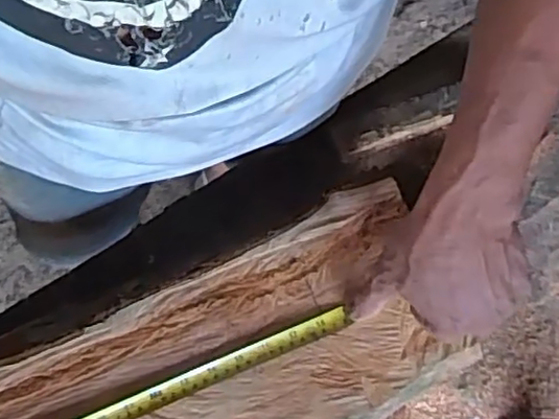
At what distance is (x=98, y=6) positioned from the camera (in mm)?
278

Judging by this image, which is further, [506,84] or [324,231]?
[324,231]

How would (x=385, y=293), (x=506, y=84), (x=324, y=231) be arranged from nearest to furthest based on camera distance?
(x=506, y=84) → (x=385, y=293) → (x=324, y=231)

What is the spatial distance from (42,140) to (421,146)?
0.416m

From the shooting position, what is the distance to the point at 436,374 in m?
0.587

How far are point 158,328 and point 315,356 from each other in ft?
0.447

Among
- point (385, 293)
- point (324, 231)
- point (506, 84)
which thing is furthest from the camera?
point (324, 231)

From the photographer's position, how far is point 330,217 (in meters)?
0.604

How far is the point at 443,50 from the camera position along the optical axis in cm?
74.3

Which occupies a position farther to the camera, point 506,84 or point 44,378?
point 44,378

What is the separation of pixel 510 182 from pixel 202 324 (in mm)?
282

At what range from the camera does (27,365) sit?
56.4 centimetres

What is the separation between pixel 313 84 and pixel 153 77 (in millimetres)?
148

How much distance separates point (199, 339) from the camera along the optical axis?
57.3 cm

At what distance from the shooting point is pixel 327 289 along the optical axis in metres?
0.585

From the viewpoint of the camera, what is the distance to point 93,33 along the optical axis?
29.0cm

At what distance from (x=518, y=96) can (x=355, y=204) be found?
0.732 feet

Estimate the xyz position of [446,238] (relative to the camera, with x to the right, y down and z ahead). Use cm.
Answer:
(11.1, 1.8, 46.5)

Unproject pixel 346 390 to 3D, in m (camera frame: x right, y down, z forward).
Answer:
(0.052, 0.147, 0.567)

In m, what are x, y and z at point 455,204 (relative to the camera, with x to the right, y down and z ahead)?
(0.112, -0.005, 0.446)

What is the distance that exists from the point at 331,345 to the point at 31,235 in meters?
0.374

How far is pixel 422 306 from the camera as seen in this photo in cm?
49.7
